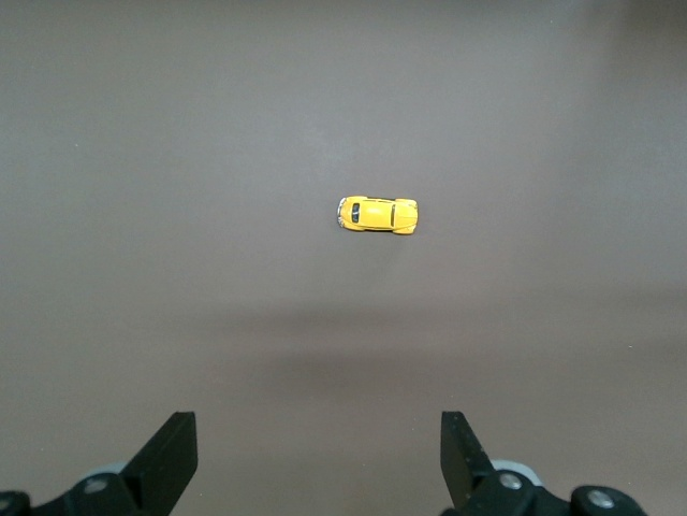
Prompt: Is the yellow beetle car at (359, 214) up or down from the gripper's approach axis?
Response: up

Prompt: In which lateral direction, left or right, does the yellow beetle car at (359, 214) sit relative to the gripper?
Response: right

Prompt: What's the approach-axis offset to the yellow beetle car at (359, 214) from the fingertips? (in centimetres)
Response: 40.3

